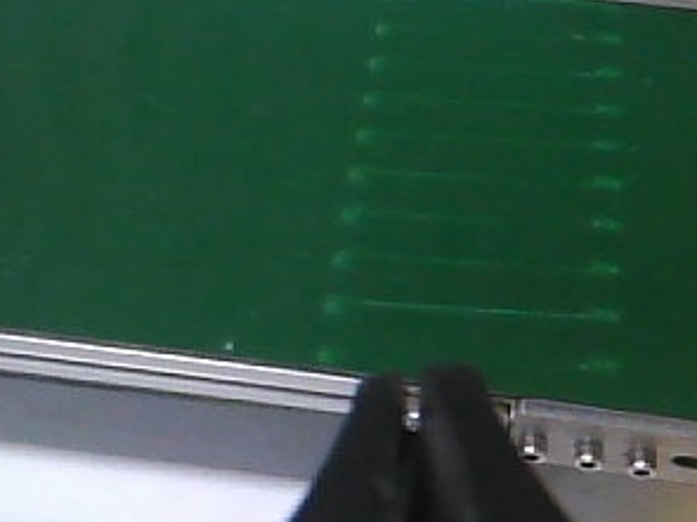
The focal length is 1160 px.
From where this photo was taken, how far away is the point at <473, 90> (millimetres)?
357
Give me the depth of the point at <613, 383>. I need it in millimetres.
304
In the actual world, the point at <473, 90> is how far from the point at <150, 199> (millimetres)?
104
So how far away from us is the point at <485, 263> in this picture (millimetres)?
325
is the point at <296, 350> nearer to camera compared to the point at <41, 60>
Yes
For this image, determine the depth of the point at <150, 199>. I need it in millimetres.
336
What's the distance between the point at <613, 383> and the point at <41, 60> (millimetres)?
199
